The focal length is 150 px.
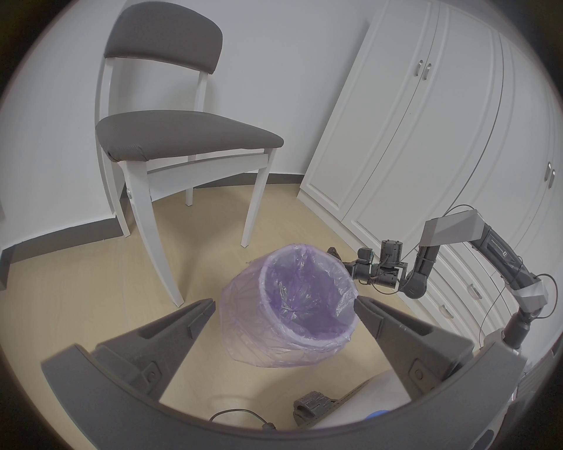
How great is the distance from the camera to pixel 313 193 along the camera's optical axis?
98.8cm

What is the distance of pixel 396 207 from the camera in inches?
24.60

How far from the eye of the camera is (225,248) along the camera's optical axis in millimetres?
575

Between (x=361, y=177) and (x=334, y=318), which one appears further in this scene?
(x=361, y=177)

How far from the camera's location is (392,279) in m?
0.33

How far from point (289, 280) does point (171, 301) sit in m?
0.35

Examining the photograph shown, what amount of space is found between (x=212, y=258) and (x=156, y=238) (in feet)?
1.11

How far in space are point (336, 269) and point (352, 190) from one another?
1.922 feet

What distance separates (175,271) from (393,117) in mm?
1115

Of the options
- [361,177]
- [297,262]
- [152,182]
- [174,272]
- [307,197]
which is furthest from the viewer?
[307,197]

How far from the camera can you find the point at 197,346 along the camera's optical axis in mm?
299

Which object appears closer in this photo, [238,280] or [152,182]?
[152,182]

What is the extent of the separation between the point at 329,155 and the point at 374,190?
1.116 ft

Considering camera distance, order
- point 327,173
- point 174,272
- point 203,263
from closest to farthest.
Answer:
point 174,272 → point 203,263 → point 327,173

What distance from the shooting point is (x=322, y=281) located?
0.37m

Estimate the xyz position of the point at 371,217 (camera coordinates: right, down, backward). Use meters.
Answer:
(0.485, -0.049, -0.732)

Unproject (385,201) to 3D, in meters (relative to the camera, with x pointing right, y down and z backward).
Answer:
(0.523, -0.126, -0.660)

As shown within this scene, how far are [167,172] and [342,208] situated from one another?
0.86 meters

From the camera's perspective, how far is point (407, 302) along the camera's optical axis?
634 millimetres

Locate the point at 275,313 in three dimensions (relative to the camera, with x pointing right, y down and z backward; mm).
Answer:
(-9, 140, -225)

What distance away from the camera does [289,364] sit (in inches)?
7.91

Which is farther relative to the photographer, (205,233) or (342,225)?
(342,225)

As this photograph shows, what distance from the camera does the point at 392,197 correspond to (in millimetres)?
631
